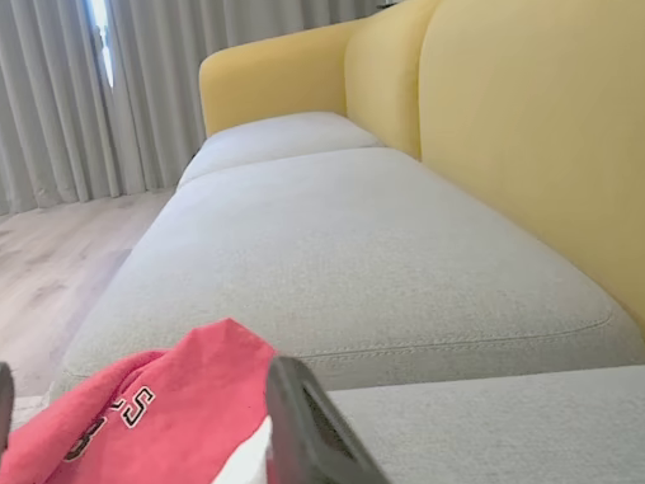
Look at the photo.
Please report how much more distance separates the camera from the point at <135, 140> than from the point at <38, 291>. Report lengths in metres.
Roughly 1.67 m.

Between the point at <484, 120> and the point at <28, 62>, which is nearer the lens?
The point at <484, 120>.

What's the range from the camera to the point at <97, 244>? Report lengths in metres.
Roughly 2.55 m.

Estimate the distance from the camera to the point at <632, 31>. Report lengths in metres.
Roughly 0.69 m.

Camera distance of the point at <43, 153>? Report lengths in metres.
Roughly 3.60 m.

